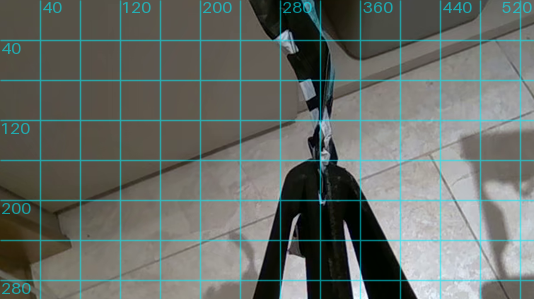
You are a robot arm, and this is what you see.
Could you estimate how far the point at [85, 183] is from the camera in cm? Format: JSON {"estimate_cm": 63.8}
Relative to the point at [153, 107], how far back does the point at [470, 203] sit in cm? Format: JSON {"estimate_cm": 10.6}
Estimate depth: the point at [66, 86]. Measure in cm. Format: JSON {"estimate_cm": 46.6}
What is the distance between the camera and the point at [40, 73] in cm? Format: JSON {"estimate_cm": 43.9}
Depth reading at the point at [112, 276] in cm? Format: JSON {"estimate_cm": 64.9}
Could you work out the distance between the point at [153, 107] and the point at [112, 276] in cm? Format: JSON {"estimate_cm": 26.8}
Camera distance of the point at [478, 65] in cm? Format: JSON {"estimate_cm": 74.4}
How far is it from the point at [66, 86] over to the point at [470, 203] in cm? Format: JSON {"estimate_cm": 54.7}
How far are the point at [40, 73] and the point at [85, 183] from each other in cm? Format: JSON {"estimate_cm": 23.5}
